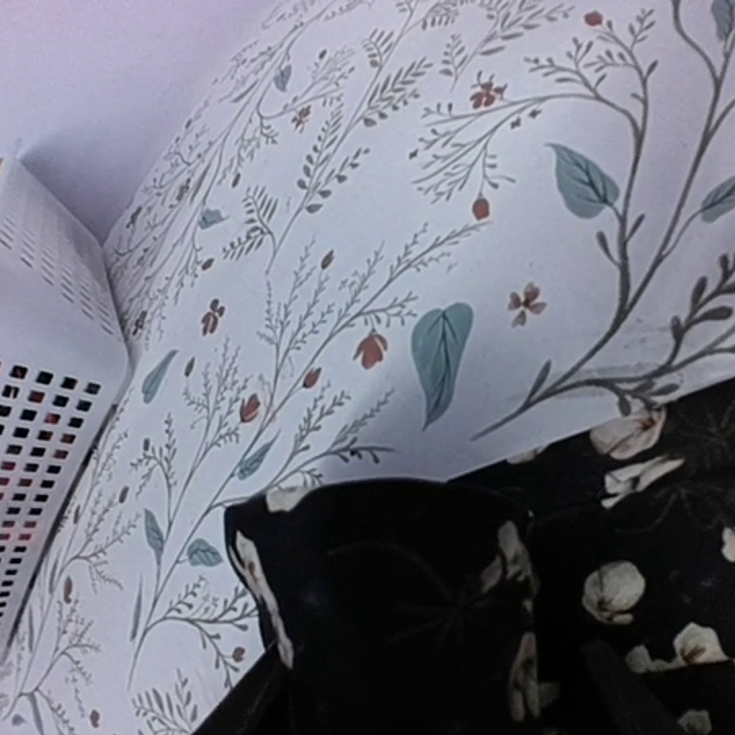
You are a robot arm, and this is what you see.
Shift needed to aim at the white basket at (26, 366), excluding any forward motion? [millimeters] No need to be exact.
left by 179 and up by 11
